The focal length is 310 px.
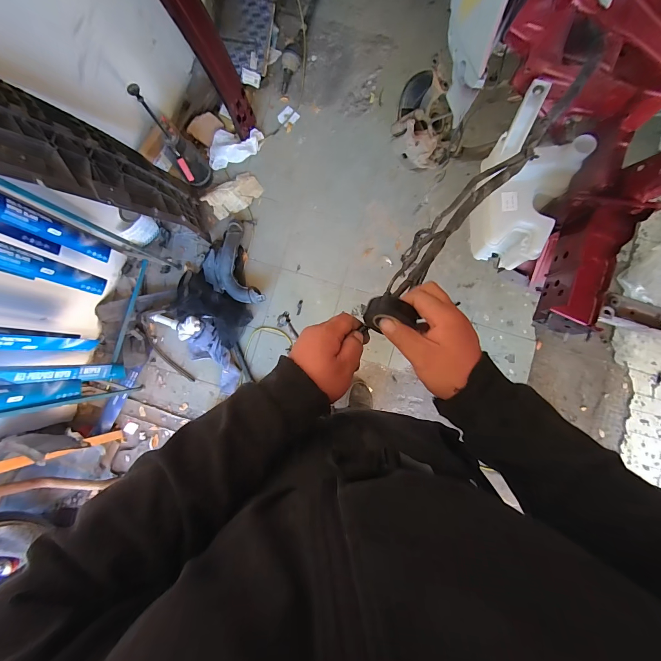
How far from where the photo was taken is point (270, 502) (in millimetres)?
269

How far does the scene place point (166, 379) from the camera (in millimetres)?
1426

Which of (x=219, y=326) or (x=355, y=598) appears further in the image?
(x=219, y=326)

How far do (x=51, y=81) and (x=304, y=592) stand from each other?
1561 millimetres

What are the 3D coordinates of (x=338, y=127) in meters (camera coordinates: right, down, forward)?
(0.041, -0.983, 1.521)

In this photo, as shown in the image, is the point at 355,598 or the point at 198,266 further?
the point at 198,266

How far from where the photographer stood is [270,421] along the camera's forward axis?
326 mm

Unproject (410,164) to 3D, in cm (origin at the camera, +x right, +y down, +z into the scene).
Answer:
(27.7, -57.3, 108.4)

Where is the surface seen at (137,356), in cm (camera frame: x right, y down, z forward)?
(-86.7, 11.9, 140.9)

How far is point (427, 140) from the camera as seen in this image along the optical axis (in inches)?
39.32

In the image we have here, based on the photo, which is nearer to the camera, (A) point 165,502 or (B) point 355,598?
(B) point 355,598

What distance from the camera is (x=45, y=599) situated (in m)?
0.215

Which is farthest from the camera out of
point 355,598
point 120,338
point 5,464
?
point 120,338

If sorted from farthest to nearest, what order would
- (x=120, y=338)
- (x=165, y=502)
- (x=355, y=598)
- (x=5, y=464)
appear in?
(x=120, y=338)
(x=5, y=464)
(x=165, y=502)
(x=355, y=598)

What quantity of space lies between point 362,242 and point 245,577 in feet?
4.660

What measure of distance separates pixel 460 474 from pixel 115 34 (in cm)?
170.8

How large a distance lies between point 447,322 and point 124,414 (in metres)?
1.548

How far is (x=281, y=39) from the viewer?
1.553 meters

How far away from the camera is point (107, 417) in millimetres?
1384

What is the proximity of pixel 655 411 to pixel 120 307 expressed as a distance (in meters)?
2.396

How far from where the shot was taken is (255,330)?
1.440 metres

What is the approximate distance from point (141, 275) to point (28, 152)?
0.708 m

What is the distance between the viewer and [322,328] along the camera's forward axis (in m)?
0.373
